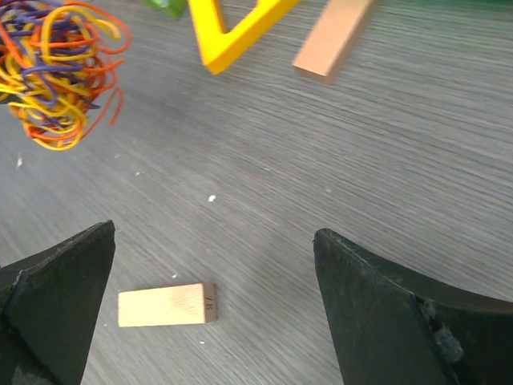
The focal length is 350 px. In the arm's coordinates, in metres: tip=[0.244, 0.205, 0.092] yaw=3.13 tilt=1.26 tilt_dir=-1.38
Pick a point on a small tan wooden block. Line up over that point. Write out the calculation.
Small tan wooden block: at (178, 305)
Where the gripper would land: (280, 255)
Offset right in the image ~ -0.068 m
Offset up in the image ~ -0.030 m
Image right, in the arm's axes = (cos(yaw), sin(yaw)) = (cos(3.13), sin(3.13)) = (-1.000, 0.012)
Image up, in the arm's axes = (-sin(yaw), cos(yaw)) = (-0.012, -1.000)
Move = offset right * image right + offset up * image up = -0.068 * (-1.000, 0.012) + (-0.030) * (-0.012, -1.000) = (0.068, 0.029) m
Goal = tip + move = (0.244, 0.205) + (0.068, 0.029) = (0.312, 0.234) m
Length of the move = sqrt(0.068**2 + 0.029**2) = 0.074 m
Already lined up (within 0.02 m)? 0.074 >= 0.02, so no
